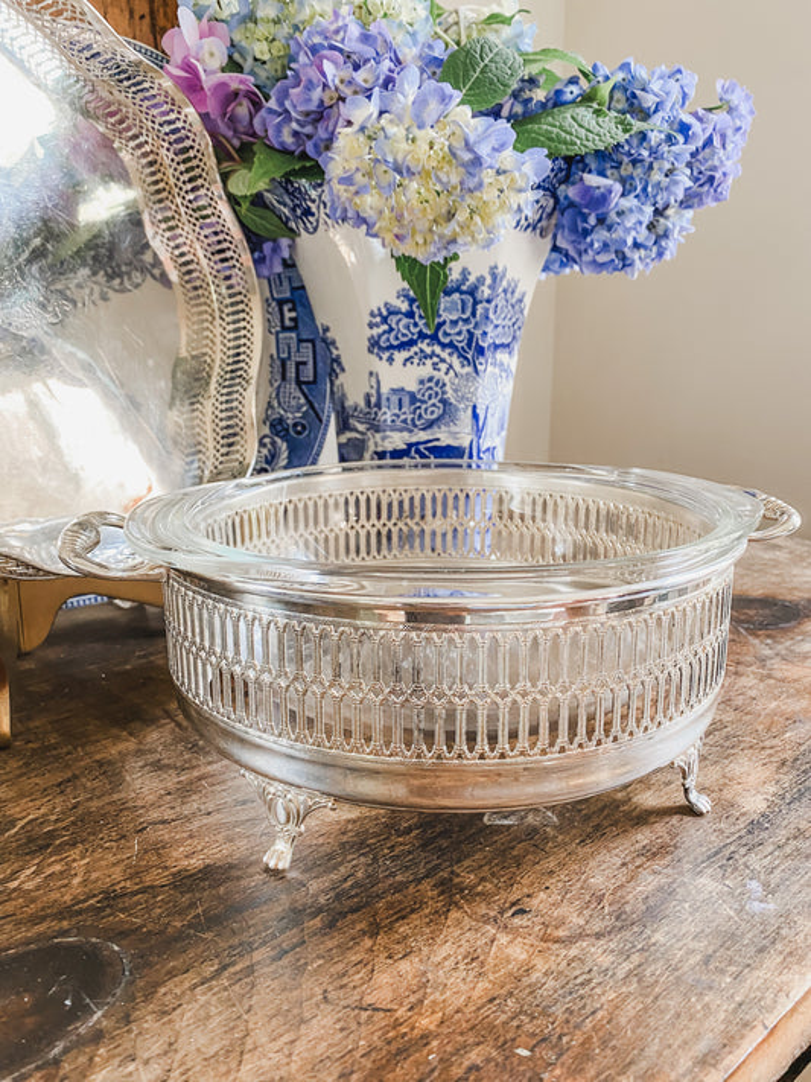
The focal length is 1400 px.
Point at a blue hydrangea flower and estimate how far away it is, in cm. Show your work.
Position in the image: (428, 172)
Edges: (326, 154), (539, 194)
Apparent size = sqrt((539 - 326)**2 + (194 - 154)**2) = 217 px
True size ~ 10.8 cm
Distance from the camera = focal length * true size / apparent size = 1400 * 10.8 / 217 = 69.7 cm
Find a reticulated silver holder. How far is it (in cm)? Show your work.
Position in the image: (445, 626)
Edges: (67, 559), (725, 626)
Apparent size = sqrt((725 - 67)**2 + (626 - 559)**2) = 661 px
True size ~ 26.5 cm
Distance from the camera = focal length * true size / apparent size = 1400 * 26.5 / 661 = 56.1 cm
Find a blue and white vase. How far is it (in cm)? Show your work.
Position in the image: (399, 341)
Edges: (283, 183), (502, 454)
Apparent size = sqrt((502 - 283)**2 + (454 - 183)**2) = 348 px
True size ~ 21.0 cm
Distance from the camera = focal length * true size / apparent size = 1400 * 21.0 / 348 = 84.5 cm
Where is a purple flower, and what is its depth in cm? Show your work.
Position in the image: (335, 82)
Edges: (260, 136), (416, 35)
Apparent size = sqrt((416 - 260)**2 + (136 - 35)**2) = 186 px
True size ~ 9.8 cm
Distance from the camera = focal length * true size / apparent size = 1400 * 9.8 / 186 = 73.8 cm
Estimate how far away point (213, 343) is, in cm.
86.9
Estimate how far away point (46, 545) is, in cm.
75.0
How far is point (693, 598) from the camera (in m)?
0.570
